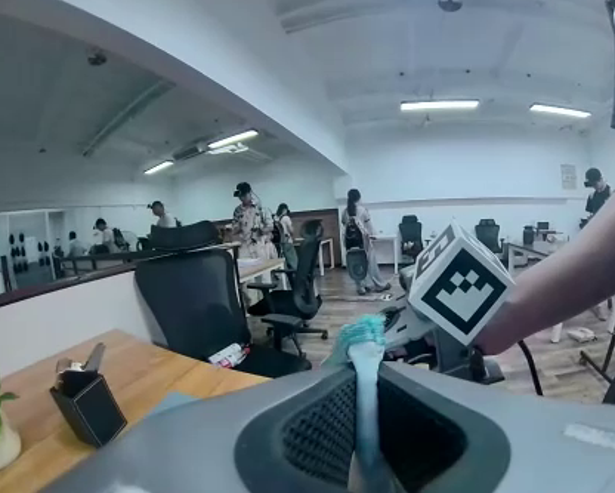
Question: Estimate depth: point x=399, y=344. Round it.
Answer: 0.2 meters.

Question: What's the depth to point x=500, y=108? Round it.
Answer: 2.8 meters.

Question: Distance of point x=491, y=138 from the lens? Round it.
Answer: 3.2 meters.

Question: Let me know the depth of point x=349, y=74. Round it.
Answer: 3.0 meters.

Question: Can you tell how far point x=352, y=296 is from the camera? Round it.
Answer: 3.2 meters.

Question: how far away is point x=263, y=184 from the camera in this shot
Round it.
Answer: 5.2 meters.

